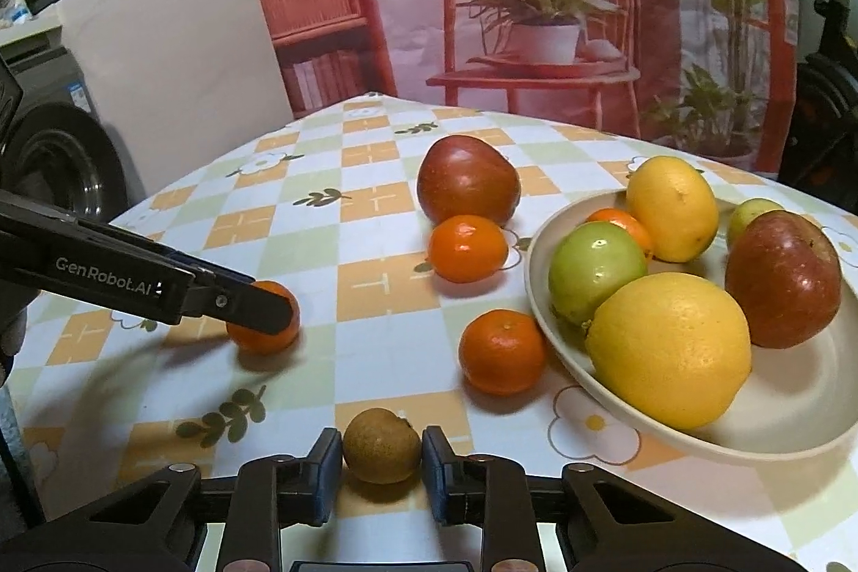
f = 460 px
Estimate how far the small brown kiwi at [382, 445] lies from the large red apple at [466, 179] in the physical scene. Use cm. 16.4
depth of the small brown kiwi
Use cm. 13.4
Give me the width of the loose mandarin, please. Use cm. 3.5
